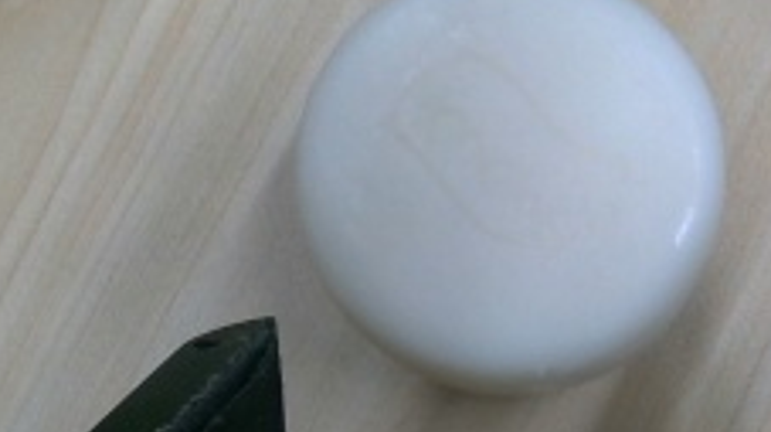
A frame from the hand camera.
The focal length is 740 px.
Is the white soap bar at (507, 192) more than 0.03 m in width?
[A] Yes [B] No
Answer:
[A] Yes
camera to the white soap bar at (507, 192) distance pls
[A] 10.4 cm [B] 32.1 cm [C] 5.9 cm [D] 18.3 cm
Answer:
[A] 10.4 cm
